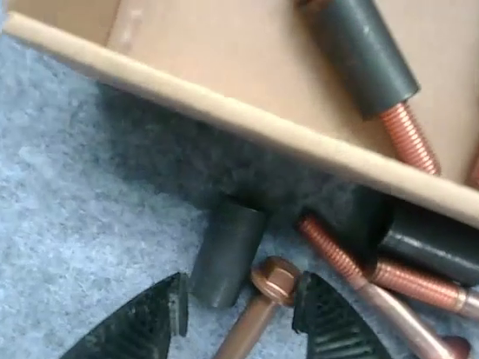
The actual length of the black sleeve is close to 3.9 cm.
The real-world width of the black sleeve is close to 1.7 cm.
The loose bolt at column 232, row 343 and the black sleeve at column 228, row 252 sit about 3.3 cm from each other.
